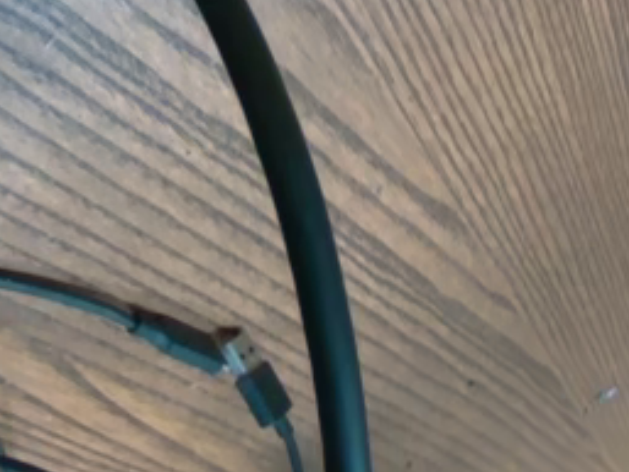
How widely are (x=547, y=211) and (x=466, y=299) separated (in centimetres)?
4.8

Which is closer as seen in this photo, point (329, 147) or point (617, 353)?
point (329, 147)

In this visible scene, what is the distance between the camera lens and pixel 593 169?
318 millimetres

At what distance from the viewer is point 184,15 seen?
0.19 metres

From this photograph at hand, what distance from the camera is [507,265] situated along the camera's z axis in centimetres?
32.4

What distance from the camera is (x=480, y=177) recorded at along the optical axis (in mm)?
283

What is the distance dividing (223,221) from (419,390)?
0.490 feet

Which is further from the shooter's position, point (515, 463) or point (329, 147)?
point (515, 463)

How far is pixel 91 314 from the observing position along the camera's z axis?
0.738 feet

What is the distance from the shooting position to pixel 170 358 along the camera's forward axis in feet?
0.83

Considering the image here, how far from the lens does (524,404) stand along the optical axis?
0.41 meters

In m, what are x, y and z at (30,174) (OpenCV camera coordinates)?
(-0.066, -0.014, 0.193)

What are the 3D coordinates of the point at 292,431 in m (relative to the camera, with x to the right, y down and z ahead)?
(-0.008, 0.076, 0.304)

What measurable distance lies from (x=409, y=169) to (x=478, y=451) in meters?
0.21

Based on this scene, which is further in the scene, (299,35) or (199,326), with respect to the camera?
(199,326)

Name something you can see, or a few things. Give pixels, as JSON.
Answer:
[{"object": "cable", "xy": [304, 223]}]

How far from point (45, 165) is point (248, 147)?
0.178 ft

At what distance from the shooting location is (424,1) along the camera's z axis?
22.7cm
